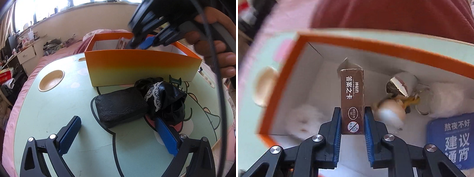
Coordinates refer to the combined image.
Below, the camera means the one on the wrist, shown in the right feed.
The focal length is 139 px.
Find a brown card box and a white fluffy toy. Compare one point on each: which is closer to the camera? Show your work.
Brown card box: at (352, 94), depth ≈ 11.7 cm
White fluffy toy: at (305, 121), depth ≈ 15.8 cm
Comparison: 11.7 < 15.8
Answer: brown card box
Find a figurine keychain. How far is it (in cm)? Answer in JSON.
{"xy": [392, 109], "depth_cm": 11.8}
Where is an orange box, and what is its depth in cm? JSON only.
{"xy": [419, 56], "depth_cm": 10.5}
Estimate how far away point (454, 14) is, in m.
0.15
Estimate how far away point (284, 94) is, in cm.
15.0
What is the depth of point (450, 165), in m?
0.04
